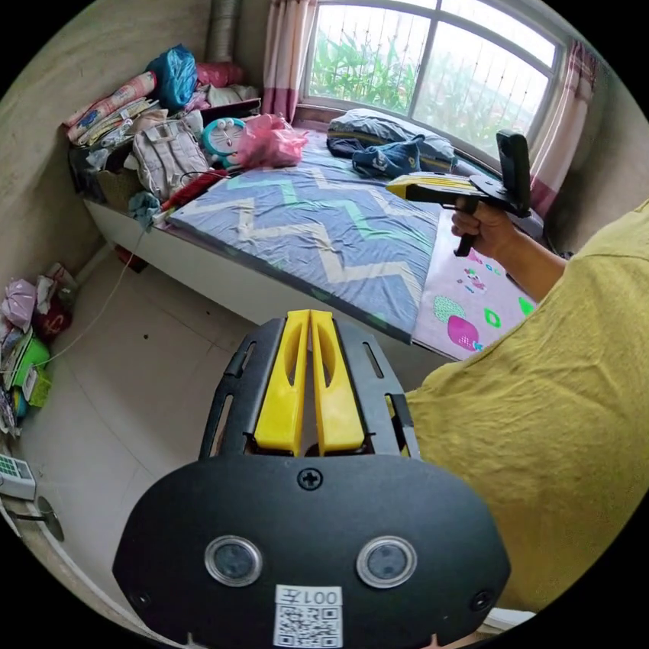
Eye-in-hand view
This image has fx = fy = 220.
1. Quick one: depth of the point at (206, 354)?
Measured from the camera, the point at (206, 354) is 4.1 ft away.
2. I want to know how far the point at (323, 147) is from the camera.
The camera is separated from the point at (323, 147) by 4.5 ft.
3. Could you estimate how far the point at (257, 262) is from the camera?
In camera coordinates, the point at (257, 262) has a depth of 2.4 ft.
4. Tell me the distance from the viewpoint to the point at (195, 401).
Seen from the camera, the point at (195, 401) lies at a depth of 3.6 ft.
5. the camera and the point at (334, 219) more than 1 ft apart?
Yes.
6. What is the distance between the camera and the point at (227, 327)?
The point at (227, 327) sits 4.3 ft from the camera.
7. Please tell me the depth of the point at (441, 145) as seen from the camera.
The point at (441, 145) is at a depth of 4.0 ft.
